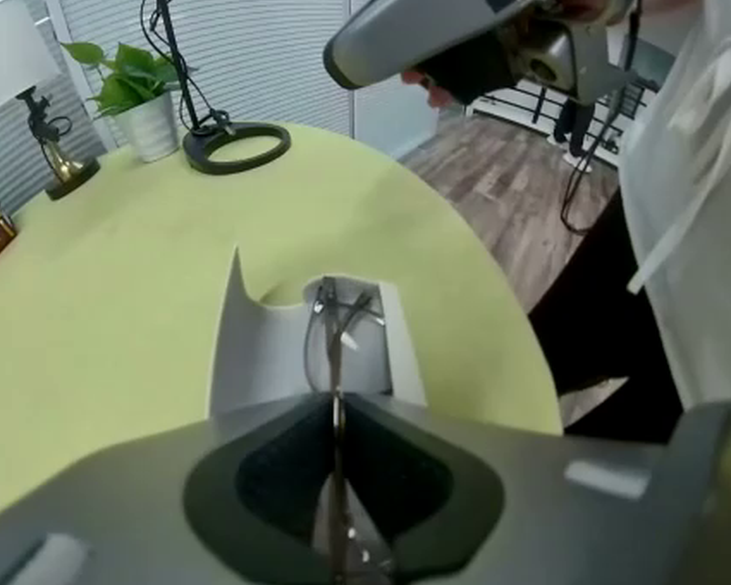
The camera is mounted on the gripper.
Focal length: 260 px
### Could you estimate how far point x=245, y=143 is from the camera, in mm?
around 330 millimeters

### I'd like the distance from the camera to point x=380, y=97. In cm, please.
around 119.8 centimeters

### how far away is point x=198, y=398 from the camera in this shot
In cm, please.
around 13.1 centimeters

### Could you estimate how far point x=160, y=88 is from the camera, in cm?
around 24.6 centimeters

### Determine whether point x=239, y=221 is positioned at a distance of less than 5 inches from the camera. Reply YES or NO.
NO

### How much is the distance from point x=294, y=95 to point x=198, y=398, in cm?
around 108.6 centimeters

